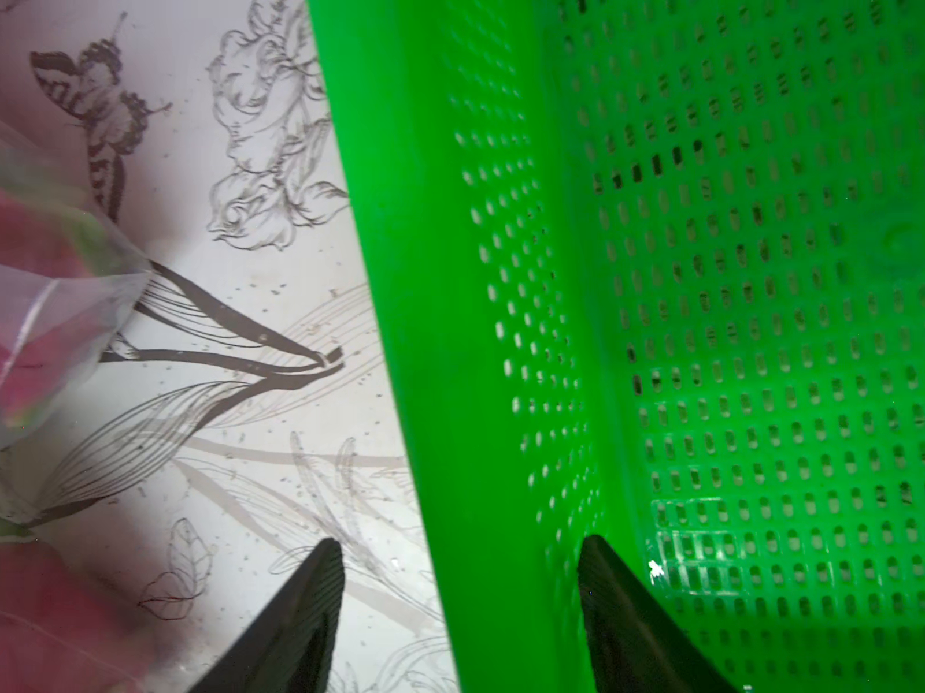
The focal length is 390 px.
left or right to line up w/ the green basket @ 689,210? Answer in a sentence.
The side of the gripper that the green basket @ 689,210 is on is the right.
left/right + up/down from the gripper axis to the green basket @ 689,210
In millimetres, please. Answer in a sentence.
The in-plane displacement from the gripper axis to the green basket @ 689,210 amounts to 78 millimetres right and 65 millimetres up.
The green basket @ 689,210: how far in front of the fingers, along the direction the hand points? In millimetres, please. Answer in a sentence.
The approach-axis offset between the TCP and the green basket @ 689,210 is 76 millimetres.
